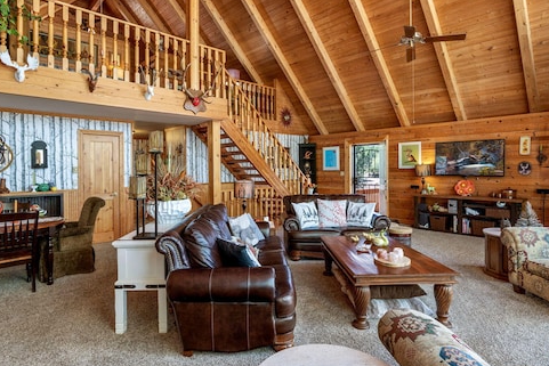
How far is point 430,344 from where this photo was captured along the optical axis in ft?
4.18

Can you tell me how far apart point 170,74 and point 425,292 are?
463 centimetres

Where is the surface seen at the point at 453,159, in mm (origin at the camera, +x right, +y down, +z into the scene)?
(3769, -516, 6926)

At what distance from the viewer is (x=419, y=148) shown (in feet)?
24.3

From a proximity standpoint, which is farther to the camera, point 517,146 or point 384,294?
point 517,146

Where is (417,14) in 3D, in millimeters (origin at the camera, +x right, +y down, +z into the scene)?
(2395, -2849, 5448)

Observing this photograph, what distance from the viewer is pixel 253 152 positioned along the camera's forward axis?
242 inches

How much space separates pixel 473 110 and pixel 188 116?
18.2ft

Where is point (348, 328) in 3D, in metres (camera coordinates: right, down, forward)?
(0.62, 1.21, 2.76)

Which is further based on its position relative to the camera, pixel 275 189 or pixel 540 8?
pixel 275 189

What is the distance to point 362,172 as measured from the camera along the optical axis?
347 inches

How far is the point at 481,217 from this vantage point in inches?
249

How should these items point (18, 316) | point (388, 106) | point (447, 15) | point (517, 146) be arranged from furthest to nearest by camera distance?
point (388, 106)
point (517, 146)
point (447, 15)
point (18, 316)

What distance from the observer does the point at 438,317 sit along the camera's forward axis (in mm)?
2854

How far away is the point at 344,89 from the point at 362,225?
3598 millimetres

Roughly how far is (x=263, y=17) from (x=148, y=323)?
20.3ft

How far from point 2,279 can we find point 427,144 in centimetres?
783

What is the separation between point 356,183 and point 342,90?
8.83 feet

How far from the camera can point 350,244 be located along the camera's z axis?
12.4ft

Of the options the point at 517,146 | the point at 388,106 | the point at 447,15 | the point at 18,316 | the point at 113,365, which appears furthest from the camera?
the point at 388,106

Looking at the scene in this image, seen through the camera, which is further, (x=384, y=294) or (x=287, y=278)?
(x=384, y=294)

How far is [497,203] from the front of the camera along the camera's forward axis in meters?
6.17

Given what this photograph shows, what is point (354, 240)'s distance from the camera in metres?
3.87
